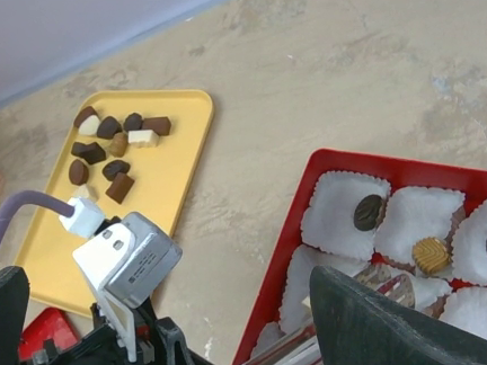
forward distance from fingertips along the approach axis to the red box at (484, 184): 19cm.
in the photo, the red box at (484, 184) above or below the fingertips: Above.
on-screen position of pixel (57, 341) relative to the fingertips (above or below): Below.
